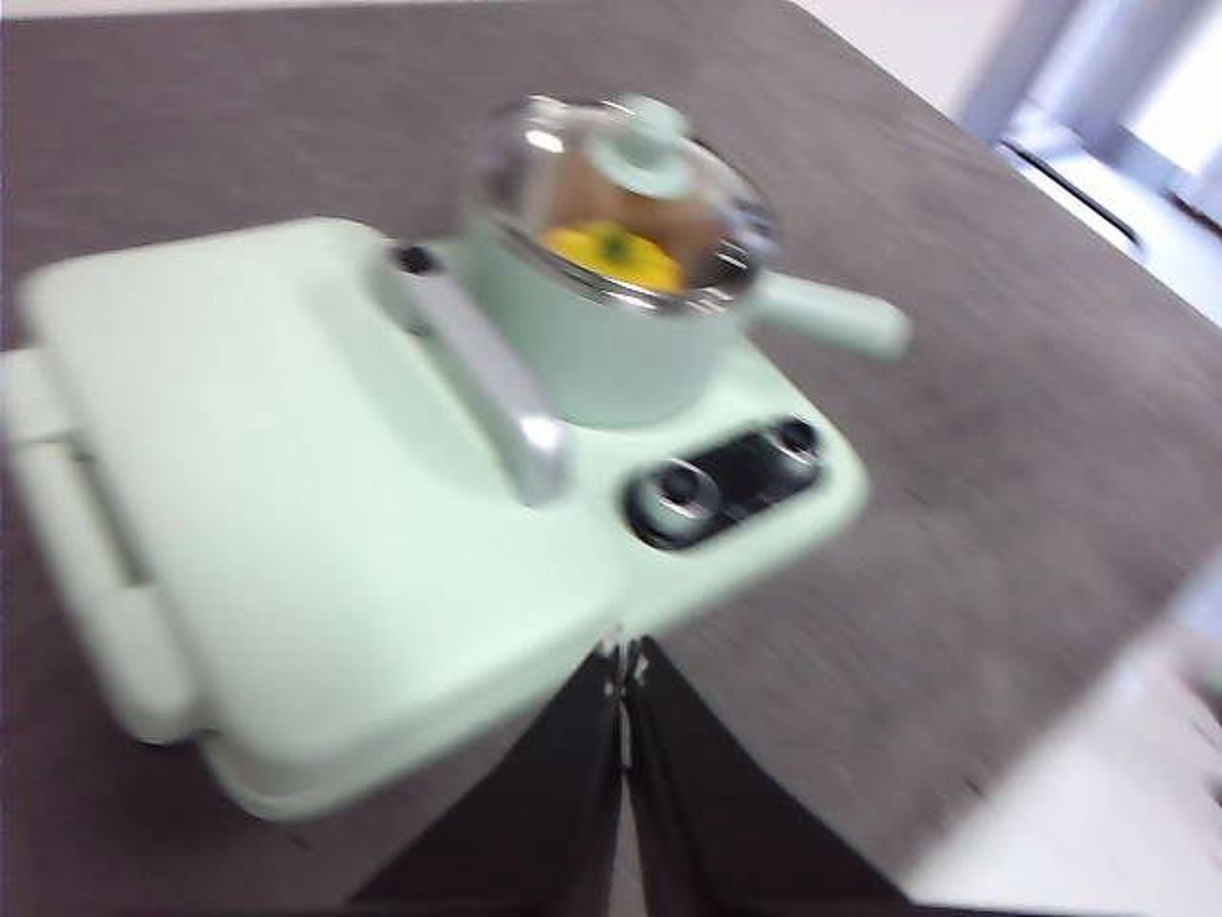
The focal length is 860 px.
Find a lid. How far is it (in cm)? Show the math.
Pixel: (604, 191)
Endpoints: (491, 117), (752, 275)
Size in the image = √((752 - 491)² + (275 - 117)²) = 305 px
Physical size ≈ 15.8 cm
Distance = focal length × physical size / size in the image = 860 × 15.8 / 305 = 44.6 cm
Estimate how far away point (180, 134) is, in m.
0.590
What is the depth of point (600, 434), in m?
0.441
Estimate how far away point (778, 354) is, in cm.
62.3
